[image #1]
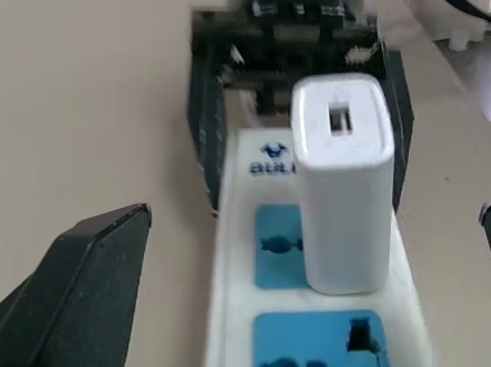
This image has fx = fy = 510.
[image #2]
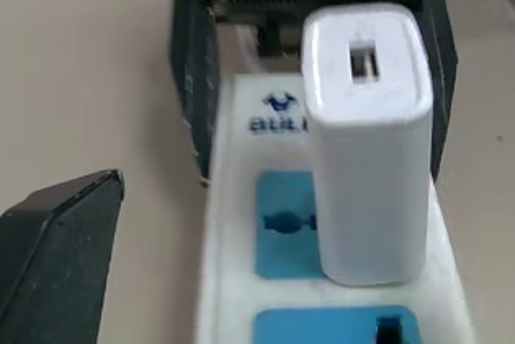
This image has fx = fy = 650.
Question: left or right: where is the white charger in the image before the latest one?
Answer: right

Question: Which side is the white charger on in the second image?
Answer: right

